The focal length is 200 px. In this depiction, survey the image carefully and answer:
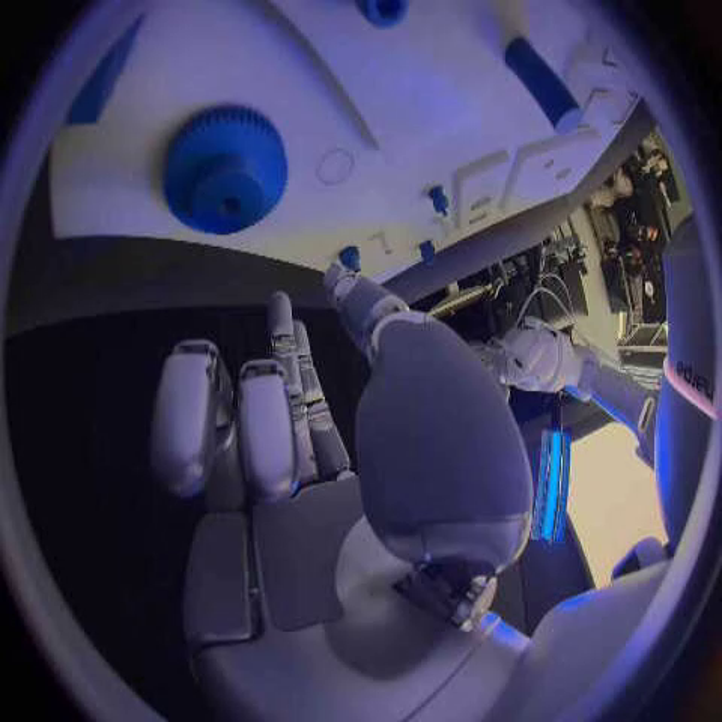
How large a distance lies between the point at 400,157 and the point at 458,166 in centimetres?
6.1

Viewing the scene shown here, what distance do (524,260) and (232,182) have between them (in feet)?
3.323

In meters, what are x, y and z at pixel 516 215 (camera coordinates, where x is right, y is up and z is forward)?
(0.259, 0.187, 0.233)

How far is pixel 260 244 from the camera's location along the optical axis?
0.144 m

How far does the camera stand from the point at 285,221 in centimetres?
13.4

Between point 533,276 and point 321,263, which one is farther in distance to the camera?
point 533,276

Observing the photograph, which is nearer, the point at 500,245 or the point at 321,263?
the point at 321,263

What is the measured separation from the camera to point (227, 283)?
7.20 inches

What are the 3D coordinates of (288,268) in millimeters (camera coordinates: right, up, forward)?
(-74, 83, 211)

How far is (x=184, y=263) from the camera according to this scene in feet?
0.402

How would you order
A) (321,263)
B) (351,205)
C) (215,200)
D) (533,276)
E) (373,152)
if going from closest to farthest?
(215,200), (373,152), (351,205), (321,263), (533,276)

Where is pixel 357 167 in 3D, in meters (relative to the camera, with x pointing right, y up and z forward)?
(0.002, 0.101, 0.110)

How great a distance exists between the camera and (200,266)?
0.454 feet

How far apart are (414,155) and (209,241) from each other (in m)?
0.149

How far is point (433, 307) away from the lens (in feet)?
5.502

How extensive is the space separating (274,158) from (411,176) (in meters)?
0.108

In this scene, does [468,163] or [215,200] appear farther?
[468,163]

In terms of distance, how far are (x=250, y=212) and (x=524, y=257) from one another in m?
1.006

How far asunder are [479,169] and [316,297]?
26.6cm

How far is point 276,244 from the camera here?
0.153m

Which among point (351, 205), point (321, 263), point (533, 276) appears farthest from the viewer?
point (533, 276)

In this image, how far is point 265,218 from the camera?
12.2 cm

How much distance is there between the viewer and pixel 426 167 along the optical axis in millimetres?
124
